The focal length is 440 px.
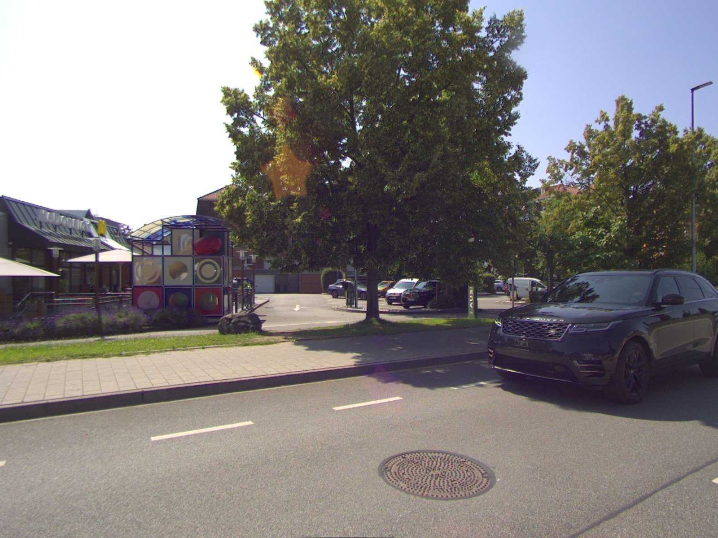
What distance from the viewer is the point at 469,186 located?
11935mm

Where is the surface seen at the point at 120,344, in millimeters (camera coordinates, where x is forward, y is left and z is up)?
(8056, 4399, -1347)

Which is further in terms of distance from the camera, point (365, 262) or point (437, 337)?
point (365, 262)

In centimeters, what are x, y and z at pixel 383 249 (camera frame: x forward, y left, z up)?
(1179, -63, 49)

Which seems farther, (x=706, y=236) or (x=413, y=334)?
(x=706, y=236)

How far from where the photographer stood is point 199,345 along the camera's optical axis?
27.5ft

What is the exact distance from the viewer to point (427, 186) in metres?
10.5

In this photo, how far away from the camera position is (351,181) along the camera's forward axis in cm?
1008

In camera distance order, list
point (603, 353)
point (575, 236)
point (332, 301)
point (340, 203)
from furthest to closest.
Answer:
point (332, 301)
point (575, 236)
point (340, 203)
point (603, 353)

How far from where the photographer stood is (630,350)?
5506 mm

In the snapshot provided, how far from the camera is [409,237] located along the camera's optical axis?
44.3 ft

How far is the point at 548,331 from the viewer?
594 cm

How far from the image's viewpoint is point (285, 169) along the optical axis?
1008cm

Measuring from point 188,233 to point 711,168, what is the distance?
1238 inches

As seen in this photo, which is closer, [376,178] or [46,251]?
[376,178]

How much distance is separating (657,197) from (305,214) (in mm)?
19408

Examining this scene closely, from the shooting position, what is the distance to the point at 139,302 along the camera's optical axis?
17.8 meters

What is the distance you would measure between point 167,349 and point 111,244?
2362 cm

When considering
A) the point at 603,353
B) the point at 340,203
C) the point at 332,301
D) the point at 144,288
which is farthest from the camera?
the point at 332,301

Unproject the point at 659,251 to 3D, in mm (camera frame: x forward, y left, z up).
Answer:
(22707, -15238, 850)

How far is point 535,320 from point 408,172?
475cm

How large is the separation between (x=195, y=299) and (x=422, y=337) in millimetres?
11494

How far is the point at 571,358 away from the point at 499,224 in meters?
6.40
